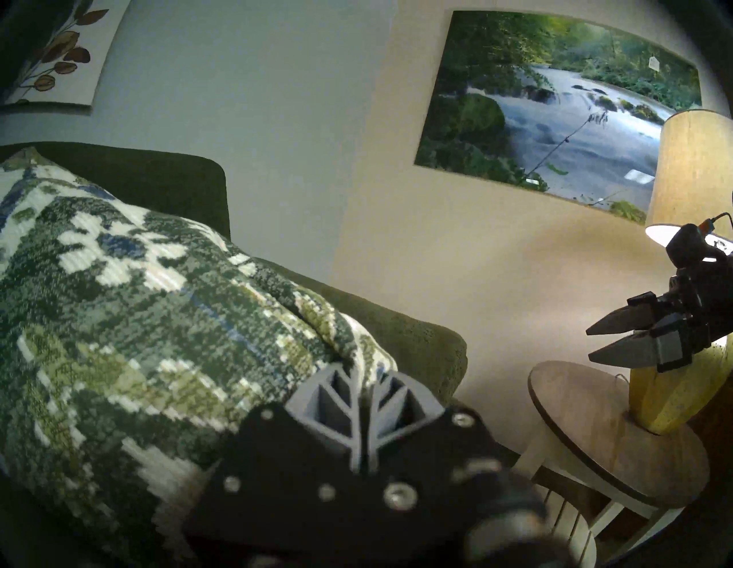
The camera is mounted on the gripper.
round wooden side table in frame ... true
